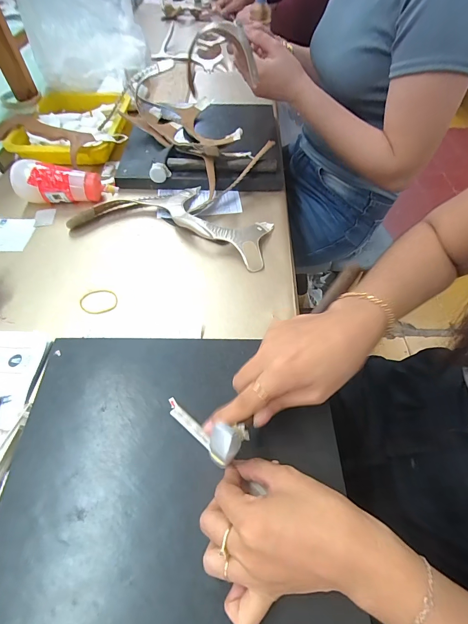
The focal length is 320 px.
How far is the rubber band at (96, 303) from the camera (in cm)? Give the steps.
Endpoints: (79, 306), (117, 298)
Actual size ≈ 5.2 cm
Size in the image = √((117 − 79)² + (306 − 298)²) = 39 px
Depth = focal length × actual size ÷ size in the image = 320 × 5.2 ÷ 39 = 42.7 cm
